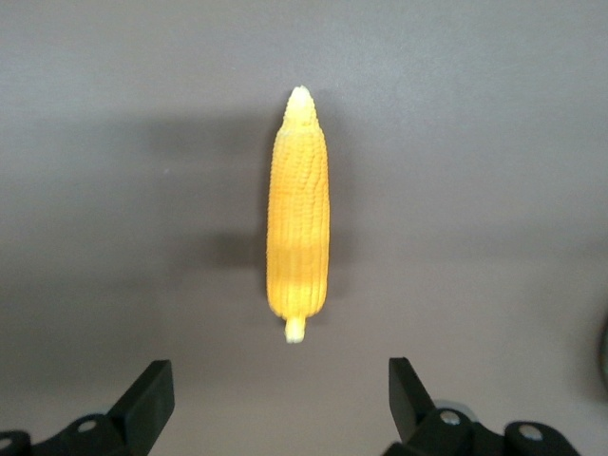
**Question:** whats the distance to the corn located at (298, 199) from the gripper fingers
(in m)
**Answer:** 0.130

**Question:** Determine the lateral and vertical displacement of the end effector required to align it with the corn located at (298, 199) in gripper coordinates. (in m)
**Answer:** right by 0.006, up by 0.069

